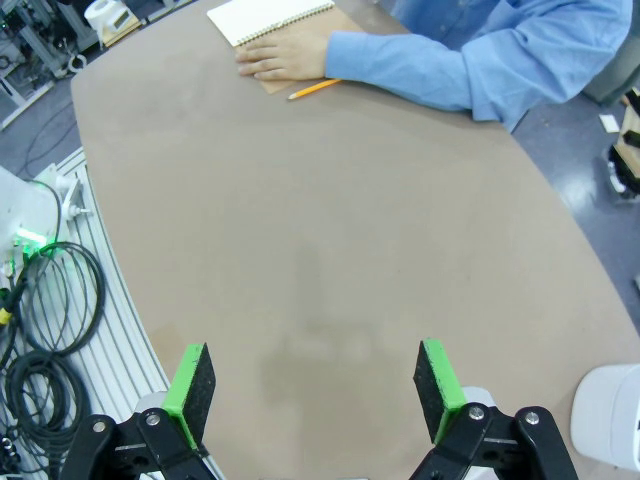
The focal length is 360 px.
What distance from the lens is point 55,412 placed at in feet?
1.663

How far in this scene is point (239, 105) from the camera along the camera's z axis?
51.6 cm

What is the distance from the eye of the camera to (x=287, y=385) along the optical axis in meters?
0.407

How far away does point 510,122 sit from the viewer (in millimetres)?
475

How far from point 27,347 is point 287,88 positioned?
27.70 inches

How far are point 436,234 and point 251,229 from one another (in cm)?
23.7

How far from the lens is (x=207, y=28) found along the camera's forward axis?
575 millimetres

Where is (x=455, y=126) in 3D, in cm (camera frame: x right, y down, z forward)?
(20.1, -18.2, 49.4)

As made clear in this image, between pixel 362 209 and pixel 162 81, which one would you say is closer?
pixel 362 209

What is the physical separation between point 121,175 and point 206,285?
0.761 ft

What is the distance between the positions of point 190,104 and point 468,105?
0.422m

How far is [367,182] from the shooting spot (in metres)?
0.473

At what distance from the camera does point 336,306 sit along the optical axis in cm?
43.0

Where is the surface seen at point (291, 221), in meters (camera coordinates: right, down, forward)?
(-0.036, -0.035, 0.461)

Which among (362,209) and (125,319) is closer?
(362,209)

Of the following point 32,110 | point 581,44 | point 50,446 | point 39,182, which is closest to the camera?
point 581,44

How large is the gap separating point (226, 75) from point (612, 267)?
1.750 m

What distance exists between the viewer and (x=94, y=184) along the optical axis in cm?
49.2

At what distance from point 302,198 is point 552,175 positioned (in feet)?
4.905

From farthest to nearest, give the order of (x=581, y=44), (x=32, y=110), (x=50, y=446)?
(x=32, y=110) → (x=50, y=446) → (x=581, y=44)

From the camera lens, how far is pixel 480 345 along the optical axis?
0.410m

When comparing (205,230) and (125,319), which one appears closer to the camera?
(205,230)

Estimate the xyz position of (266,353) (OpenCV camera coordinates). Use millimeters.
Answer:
(-63, 124, 418)
